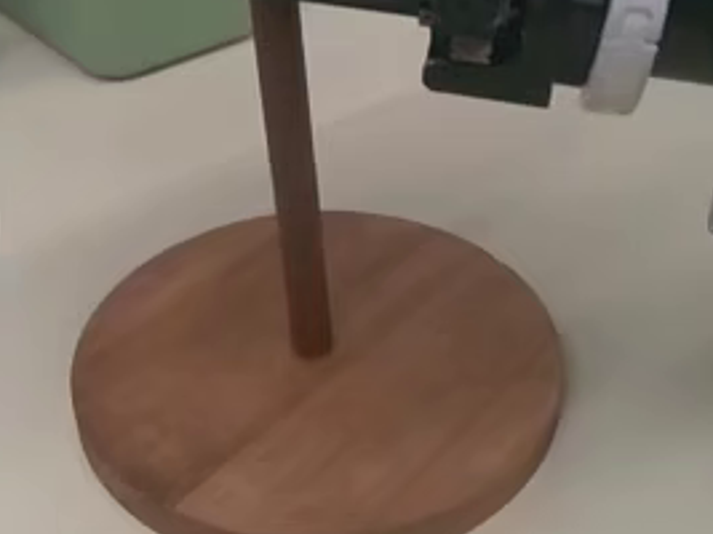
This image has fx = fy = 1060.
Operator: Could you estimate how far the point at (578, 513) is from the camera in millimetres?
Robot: The depth of the point at (578, 513) is 280 millimeters.
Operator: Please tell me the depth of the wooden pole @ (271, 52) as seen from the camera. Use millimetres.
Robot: Along the camera's viewing axis, the wooden pole @ (271, 52) is 238 millimeters out.
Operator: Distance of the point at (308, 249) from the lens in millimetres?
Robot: From the lens, the point at (308, 249) is about 286 millimeters away.
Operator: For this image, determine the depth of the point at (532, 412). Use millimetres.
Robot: The point at (532, 412) is at a depth of 293 millimeters.
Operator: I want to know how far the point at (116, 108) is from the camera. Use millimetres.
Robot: Along the camera's viewing axis, the point at (116, 108) is 471 millimeters out.
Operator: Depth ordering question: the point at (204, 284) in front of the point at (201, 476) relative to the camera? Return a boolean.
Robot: false
